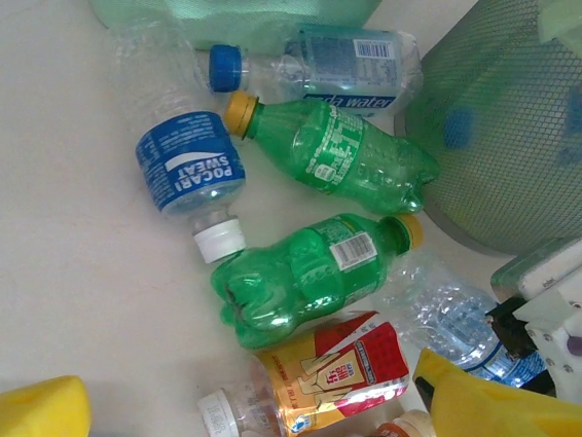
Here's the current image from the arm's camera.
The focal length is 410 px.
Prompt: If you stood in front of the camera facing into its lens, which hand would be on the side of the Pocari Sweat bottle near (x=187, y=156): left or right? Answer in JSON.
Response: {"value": "right"}

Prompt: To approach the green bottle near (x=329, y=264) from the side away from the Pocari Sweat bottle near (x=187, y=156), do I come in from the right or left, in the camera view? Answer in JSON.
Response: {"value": "right"}

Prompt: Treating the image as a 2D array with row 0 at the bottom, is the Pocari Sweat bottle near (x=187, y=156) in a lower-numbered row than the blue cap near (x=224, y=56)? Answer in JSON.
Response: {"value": "yes"}

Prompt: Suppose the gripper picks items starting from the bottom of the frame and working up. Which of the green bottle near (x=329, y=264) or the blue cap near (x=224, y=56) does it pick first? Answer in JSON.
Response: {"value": "the green bottle"}

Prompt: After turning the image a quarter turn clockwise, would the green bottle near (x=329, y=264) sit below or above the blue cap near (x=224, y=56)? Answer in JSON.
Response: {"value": "below"}

